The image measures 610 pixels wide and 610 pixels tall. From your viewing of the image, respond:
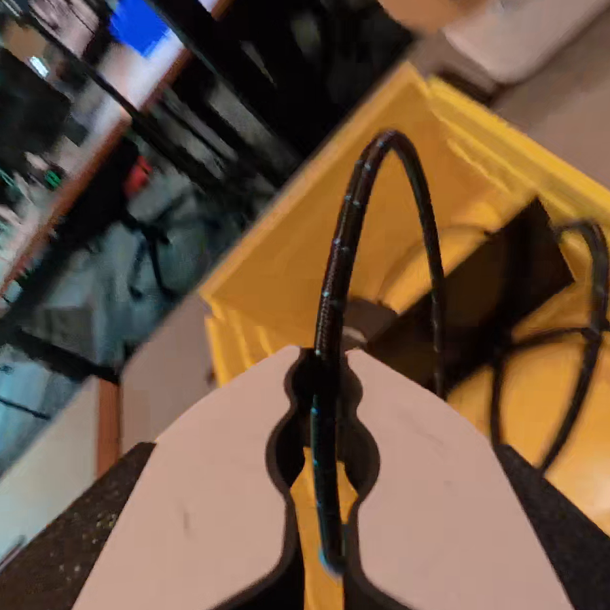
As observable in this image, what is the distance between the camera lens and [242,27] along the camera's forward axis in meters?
1.614

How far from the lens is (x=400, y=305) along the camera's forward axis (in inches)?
16.00

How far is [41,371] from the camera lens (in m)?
3.637

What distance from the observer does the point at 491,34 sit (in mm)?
508

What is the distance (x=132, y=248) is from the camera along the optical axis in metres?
3.422

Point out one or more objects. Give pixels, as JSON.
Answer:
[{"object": "thin black hdmi cable", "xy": [347, 224]}]

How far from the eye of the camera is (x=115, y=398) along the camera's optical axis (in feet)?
2.275

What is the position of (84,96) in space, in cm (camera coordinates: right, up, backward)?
(-80.1, 72.2, -216.5)

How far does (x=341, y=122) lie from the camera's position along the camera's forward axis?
7.498 feet

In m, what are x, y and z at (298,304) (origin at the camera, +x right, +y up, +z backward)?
(-0.003, -0.006, -0.434)

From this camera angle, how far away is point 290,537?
0.071 m

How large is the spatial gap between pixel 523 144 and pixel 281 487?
0.226 metres
